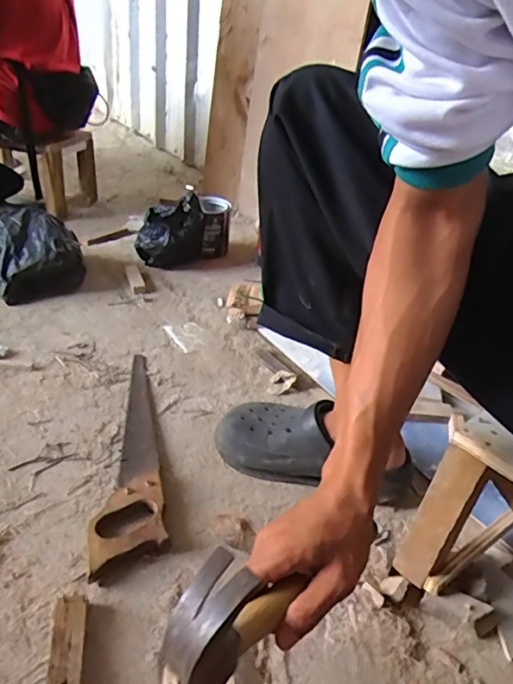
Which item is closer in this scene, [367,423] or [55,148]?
[367,423]

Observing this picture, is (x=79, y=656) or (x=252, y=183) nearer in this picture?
(x=79, y=656)

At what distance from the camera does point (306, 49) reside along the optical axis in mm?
1284

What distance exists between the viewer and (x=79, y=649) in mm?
512

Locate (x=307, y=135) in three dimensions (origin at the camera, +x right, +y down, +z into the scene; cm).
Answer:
(4.9, -20.0, 50.4)

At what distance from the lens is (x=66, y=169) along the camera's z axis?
5.302ft

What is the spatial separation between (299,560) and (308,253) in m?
0.339

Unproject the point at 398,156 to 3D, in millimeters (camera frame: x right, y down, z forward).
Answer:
(105, -137, 386)

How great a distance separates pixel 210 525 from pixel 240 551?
5.4cm

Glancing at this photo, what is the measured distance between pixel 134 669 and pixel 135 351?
54.7 cm

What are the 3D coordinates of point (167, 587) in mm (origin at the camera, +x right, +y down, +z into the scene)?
(-100, 278, 592)

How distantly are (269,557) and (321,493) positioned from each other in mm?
69

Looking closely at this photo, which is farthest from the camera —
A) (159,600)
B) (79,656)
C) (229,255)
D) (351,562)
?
(229,255)

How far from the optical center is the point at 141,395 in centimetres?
85.5

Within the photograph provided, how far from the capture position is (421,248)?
1.357 ft

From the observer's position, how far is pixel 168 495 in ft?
2.262

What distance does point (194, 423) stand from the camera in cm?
81.9

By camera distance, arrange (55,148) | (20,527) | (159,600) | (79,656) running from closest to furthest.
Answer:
(79,656) → (159,600) → (20,527) → (55,148)

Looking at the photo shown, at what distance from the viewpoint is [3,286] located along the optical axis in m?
1.055

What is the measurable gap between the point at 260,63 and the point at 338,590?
1443 mm

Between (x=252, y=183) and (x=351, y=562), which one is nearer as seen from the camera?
(x=351, y=562)

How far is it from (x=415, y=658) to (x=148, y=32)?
2406 millimetres

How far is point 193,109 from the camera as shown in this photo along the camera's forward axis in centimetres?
204.4
